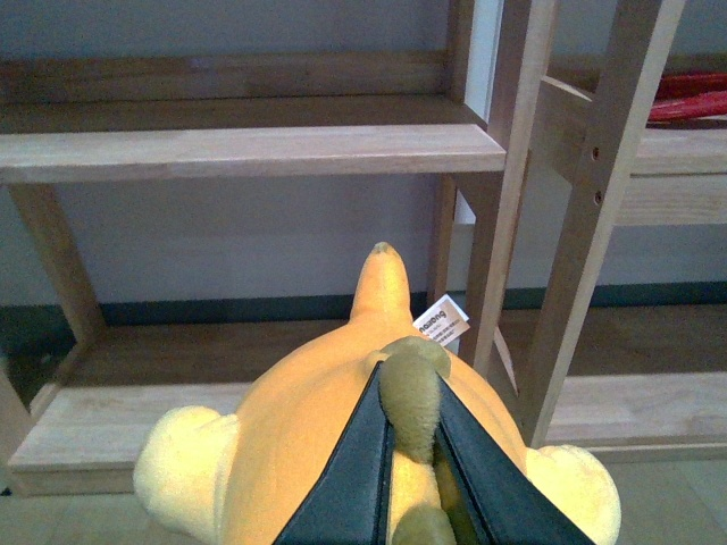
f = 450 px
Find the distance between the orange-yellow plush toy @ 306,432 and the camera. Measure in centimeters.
11.9 centimeters
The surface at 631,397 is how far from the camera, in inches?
28.0 inches
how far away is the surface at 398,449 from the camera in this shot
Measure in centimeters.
8.0 centimeters
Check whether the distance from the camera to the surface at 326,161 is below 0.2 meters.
no
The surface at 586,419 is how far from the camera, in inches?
26.6 inches
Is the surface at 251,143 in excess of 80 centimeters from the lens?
no
